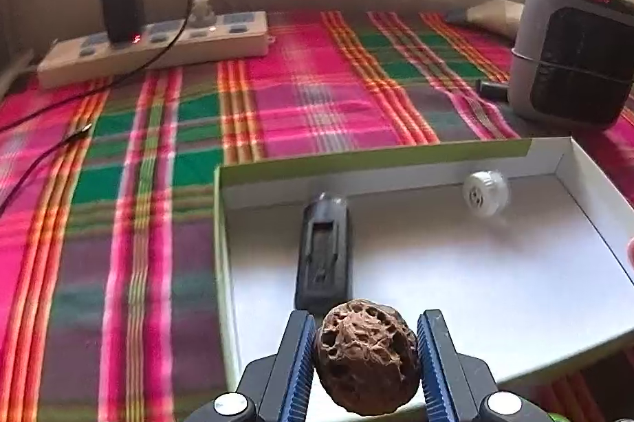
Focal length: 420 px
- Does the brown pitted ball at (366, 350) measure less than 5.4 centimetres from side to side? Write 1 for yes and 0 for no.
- 1
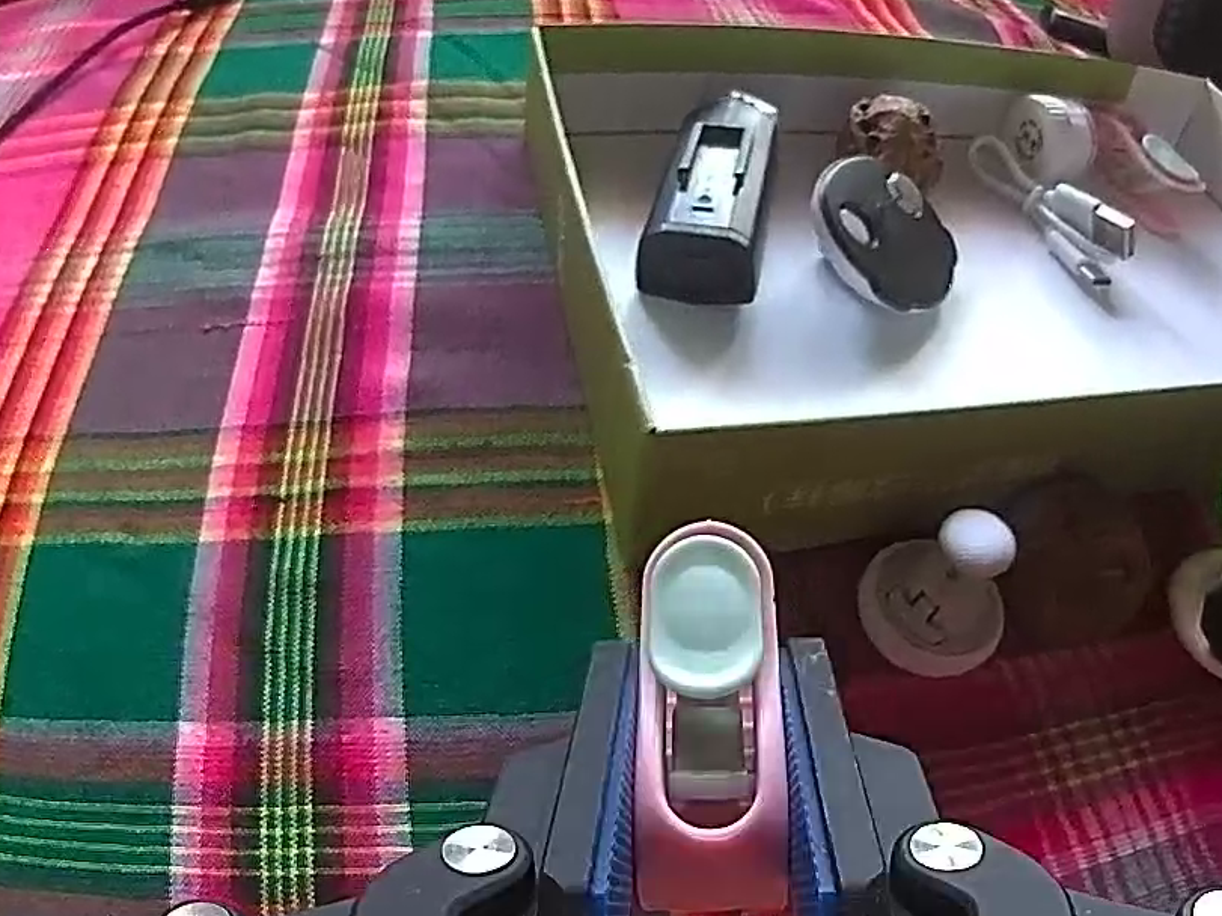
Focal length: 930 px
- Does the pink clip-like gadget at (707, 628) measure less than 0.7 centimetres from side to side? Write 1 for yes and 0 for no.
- 0
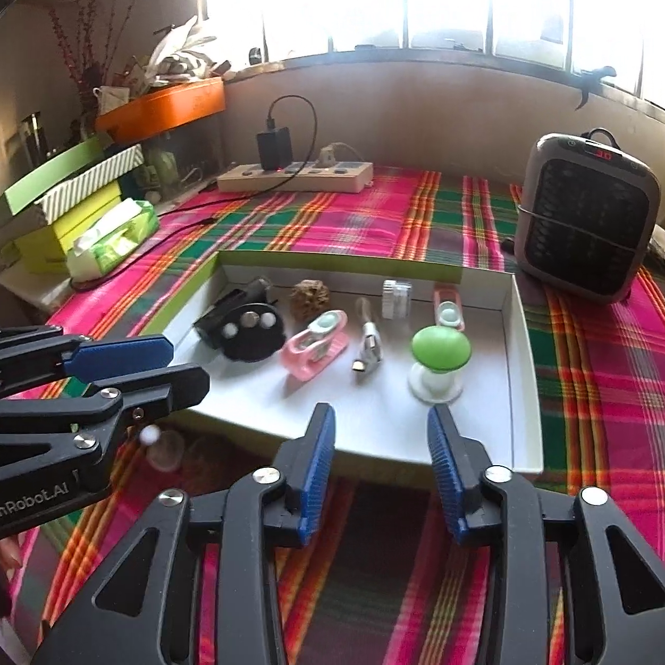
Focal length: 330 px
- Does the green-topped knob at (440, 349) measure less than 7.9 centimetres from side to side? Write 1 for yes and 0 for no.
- 1
